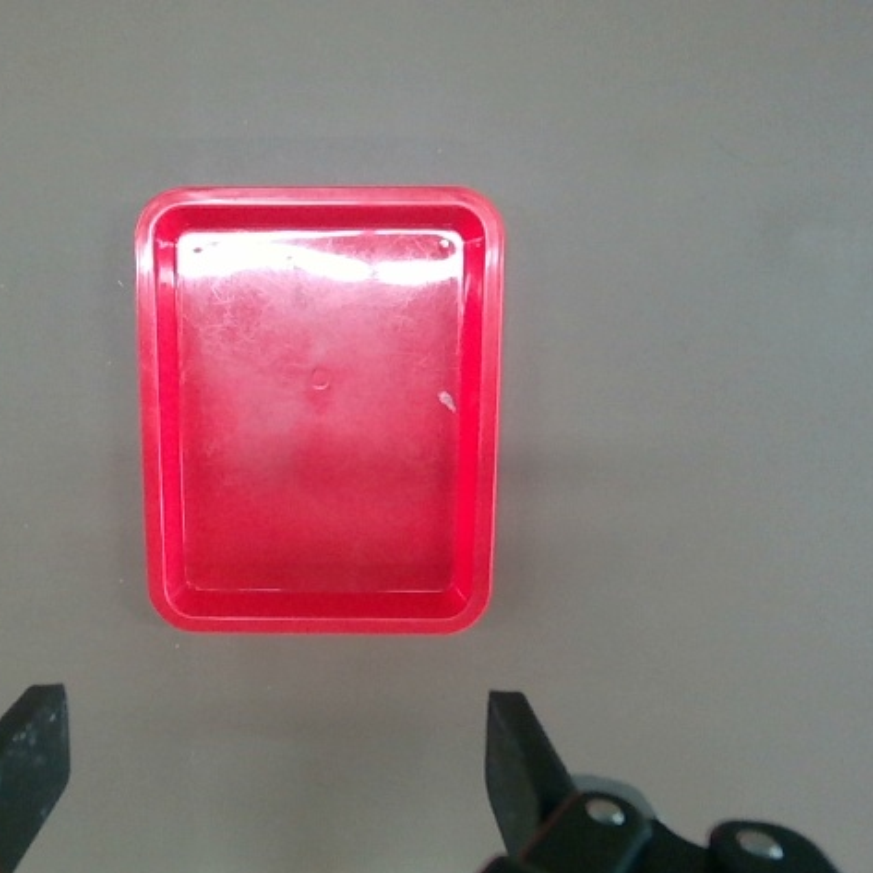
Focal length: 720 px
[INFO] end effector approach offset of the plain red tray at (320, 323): 0.40 meters
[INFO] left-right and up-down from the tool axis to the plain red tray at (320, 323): 0.01 meters right, 0.11 meters up
